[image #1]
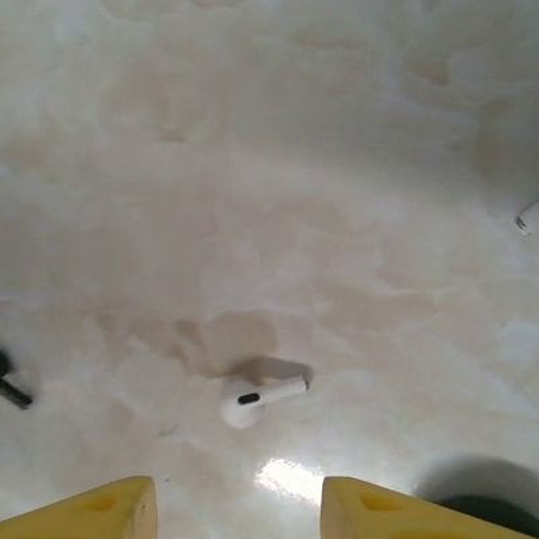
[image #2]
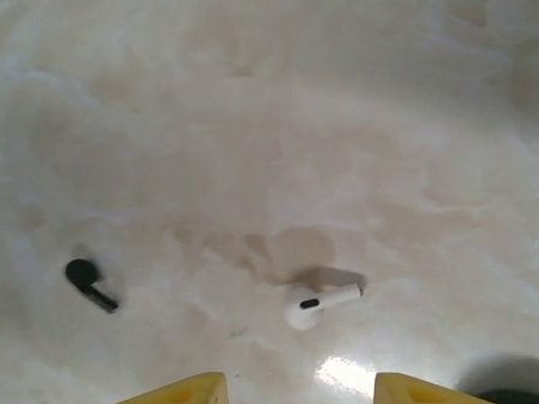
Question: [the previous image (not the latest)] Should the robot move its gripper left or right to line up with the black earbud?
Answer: left

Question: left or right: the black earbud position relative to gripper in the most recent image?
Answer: left

